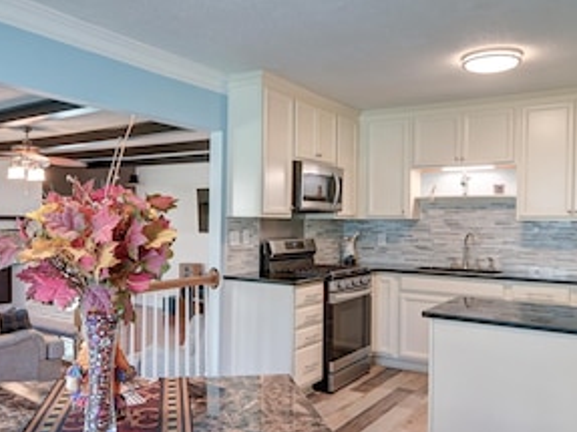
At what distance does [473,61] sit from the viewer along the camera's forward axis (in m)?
3.36

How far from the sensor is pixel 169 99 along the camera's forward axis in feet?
11.7

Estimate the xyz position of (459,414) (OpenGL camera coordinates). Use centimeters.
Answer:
(80, -95, -265)

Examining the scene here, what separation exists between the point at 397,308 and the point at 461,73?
211 centimetres

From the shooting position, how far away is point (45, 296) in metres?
1.15

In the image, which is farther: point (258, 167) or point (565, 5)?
point (258, 167)

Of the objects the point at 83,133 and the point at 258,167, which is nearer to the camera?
the point at 258,167

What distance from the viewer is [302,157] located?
4427 mm

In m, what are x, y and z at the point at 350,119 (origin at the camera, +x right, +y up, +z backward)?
(0.57, 0.91, -5.17)

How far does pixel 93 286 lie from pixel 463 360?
198 cm

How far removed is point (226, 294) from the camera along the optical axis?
13.7 ft

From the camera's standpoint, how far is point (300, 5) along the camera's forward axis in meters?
2.65

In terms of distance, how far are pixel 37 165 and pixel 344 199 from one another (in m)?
3.06

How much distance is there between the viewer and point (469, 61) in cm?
338

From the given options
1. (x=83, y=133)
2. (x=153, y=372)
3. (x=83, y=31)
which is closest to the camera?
(x=83, y=31)

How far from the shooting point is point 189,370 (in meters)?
3.98

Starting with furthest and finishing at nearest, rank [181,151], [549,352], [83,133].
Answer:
[181,151], [83,133], [549,352]

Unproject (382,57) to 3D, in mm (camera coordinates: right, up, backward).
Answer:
(586, 1010, -3497)

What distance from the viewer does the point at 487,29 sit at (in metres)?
2.99

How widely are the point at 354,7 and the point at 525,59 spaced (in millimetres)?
1463

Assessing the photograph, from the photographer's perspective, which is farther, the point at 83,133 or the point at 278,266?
the point at 83,133

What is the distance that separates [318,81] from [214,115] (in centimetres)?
84

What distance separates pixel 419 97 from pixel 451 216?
121cm
